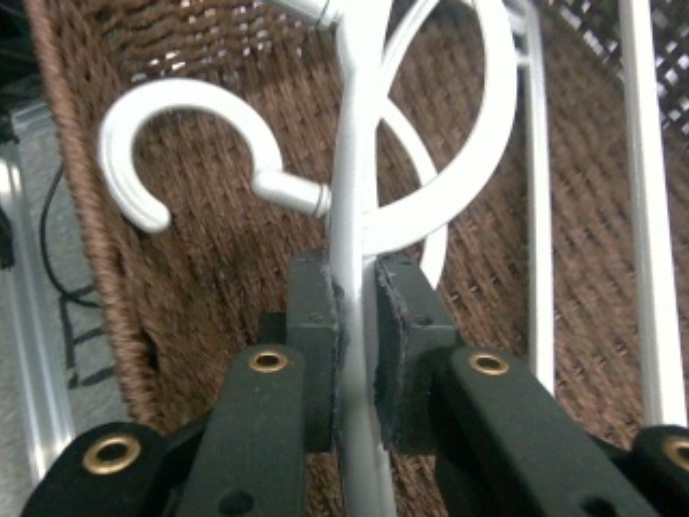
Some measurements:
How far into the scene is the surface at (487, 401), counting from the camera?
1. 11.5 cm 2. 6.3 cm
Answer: 2
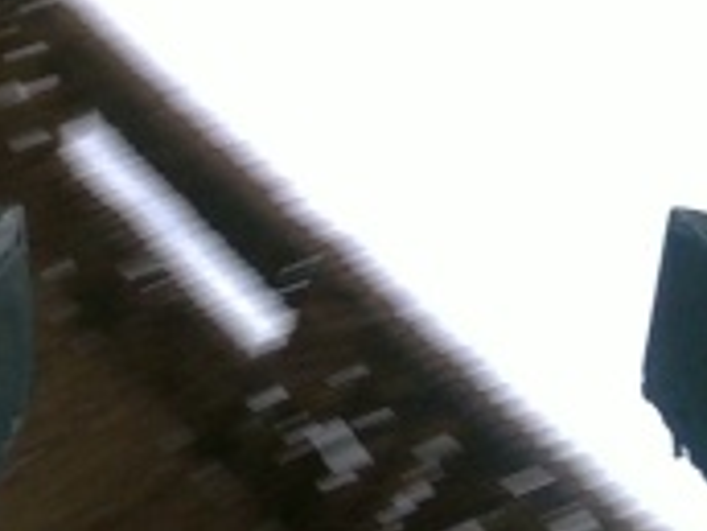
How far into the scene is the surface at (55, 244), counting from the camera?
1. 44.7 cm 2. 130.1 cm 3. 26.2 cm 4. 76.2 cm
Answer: 3
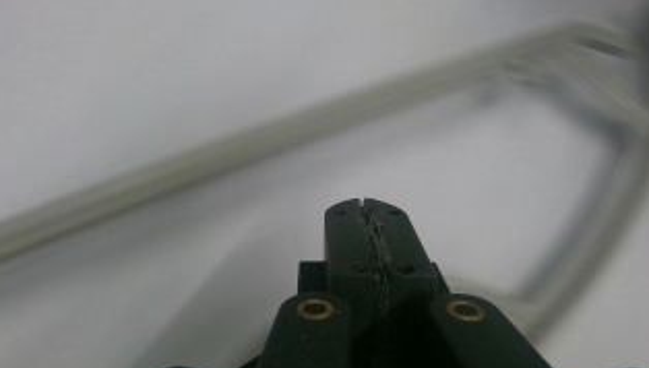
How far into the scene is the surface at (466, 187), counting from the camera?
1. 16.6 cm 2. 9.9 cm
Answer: 1
